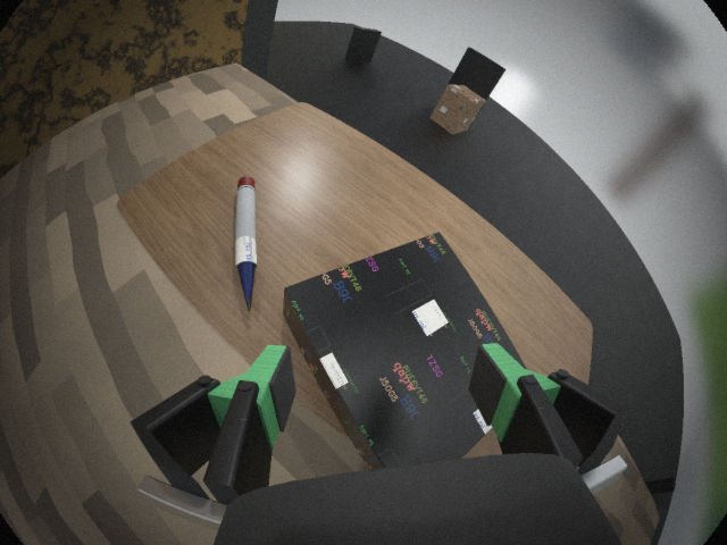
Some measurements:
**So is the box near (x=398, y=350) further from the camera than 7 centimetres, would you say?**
yes

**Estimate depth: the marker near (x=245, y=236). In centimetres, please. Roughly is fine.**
~20 centimetres

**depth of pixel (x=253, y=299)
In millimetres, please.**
~198 millimetres

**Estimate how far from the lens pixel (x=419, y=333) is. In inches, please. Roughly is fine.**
~7 inches

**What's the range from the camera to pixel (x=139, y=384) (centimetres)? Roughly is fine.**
~14 centimetres

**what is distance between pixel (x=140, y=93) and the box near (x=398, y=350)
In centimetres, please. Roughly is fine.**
~56 centimetres

